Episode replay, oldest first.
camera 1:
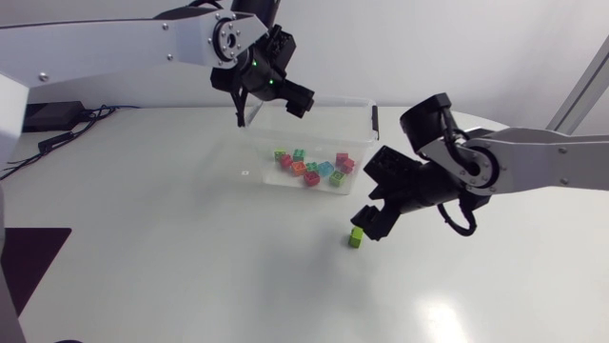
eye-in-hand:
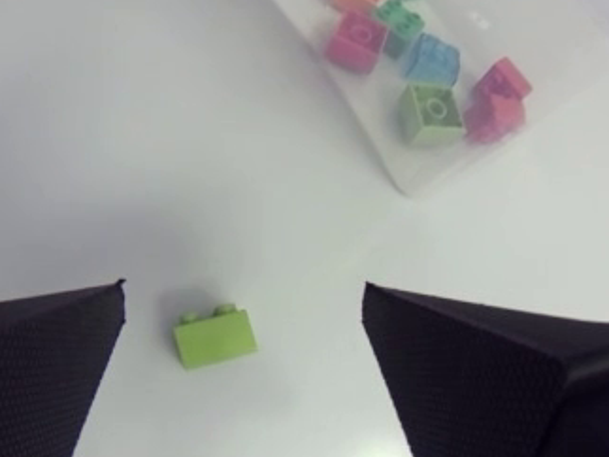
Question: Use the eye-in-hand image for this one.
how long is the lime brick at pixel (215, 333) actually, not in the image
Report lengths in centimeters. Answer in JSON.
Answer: {"result_cm": 3.2}

